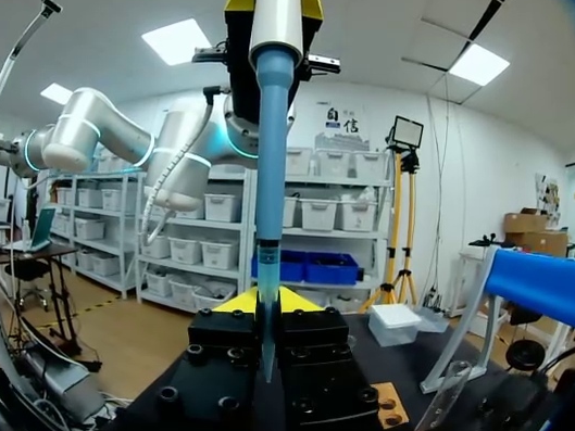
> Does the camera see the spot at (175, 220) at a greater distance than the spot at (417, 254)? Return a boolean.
false
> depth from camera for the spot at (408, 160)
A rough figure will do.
1.8 m.
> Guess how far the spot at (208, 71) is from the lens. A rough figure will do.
Its depth is about 2.2 m.
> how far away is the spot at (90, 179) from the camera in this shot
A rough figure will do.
It's 2.4 m away.
